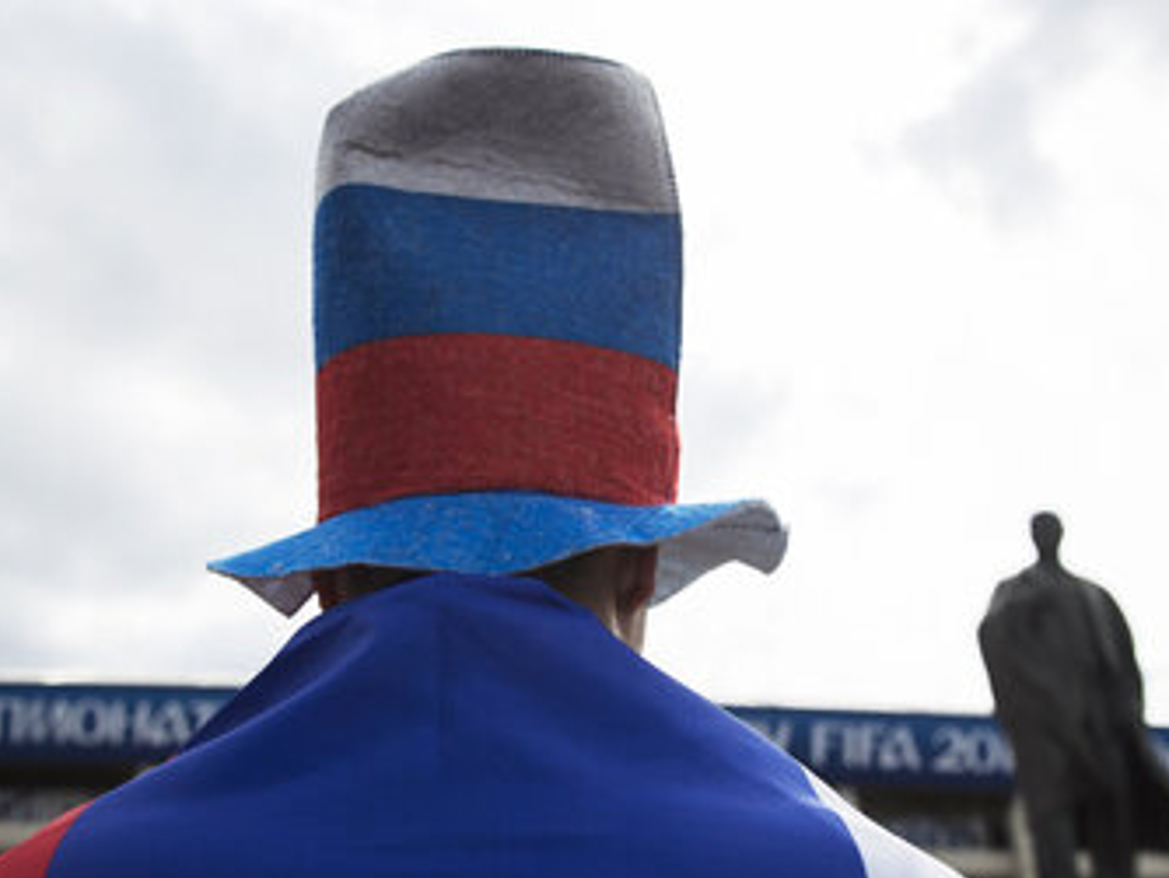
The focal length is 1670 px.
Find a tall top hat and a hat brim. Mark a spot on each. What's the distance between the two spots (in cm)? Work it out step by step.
Tall top hat: pixel (498, 330), depth ≈ 94.9 cm
Hat brim: pixel (509, 536), depth ≈ 90.5 cm
Gap across the image ≈ 11.8 cm
Depth gap = 94.9 - 90.5 = 4.4 cm
Distance = sqrt(gap across the image^2 + depth gap^2) = sqrt(11.8^2 + 4.4^2) = 12.6 cm
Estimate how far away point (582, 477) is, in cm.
94.3
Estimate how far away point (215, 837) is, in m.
0.801
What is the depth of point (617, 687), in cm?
85.5
